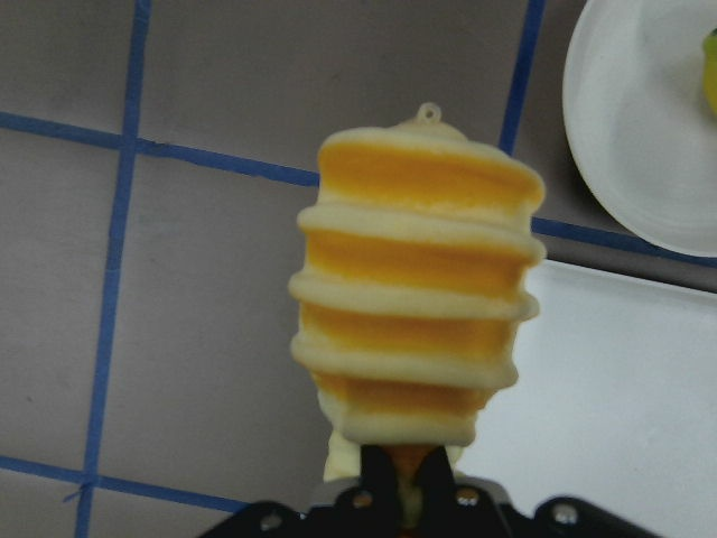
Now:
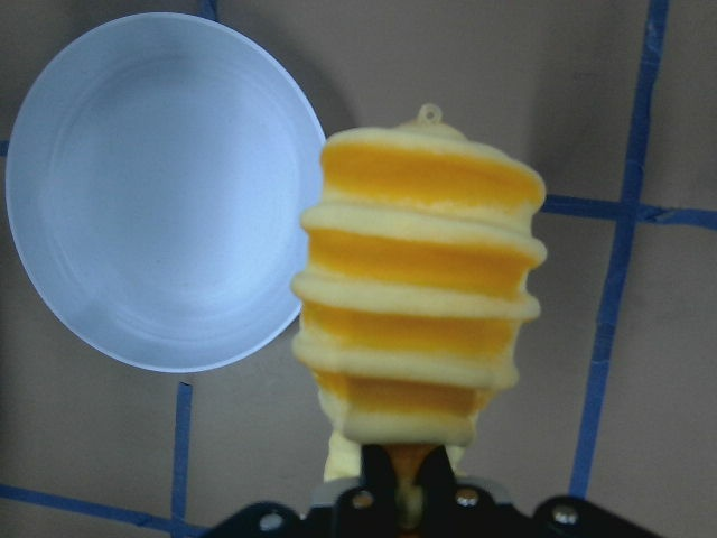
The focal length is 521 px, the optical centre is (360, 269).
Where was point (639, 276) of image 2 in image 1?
[140, 199]
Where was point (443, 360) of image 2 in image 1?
moved
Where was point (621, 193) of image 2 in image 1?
[122, 127]
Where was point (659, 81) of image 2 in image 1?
[149, 34]
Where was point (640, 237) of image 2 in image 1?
[139, 166]
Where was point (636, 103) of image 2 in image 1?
[132, 52]
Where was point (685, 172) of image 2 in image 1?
[172, 114]
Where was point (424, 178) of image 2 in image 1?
moved
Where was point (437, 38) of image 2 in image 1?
out of view
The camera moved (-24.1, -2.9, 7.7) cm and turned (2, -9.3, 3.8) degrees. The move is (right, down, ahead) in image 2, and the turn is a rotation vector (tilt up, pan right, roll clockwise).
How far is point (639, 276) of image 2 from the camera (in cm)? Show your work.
Match in image 1: (140, 199)
Lens distortion: small
With the camera's turn undone = (140, 199) rotated by (-2, 9.3, -3.8) degrees = (231, 232)
Parallax in x = 231 − 639 = -408 px
Pixels from centre = 231 − 360 = -129 px
Depth = (focal length × move right − pixels from centre × move ahead) ÷ parallax = (521 × (-24.1) − (-129) × 7.7) ÷ (-408) = (-12556.1 − (-993.3)) ÷ (-408) = -11562.8 ÷ (-408) = 28.3 cm
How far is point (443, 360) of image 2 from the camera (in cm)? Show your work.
Match in image 1: it moved, so can't triangulate
Estimated depth ≈ 12.7 cm
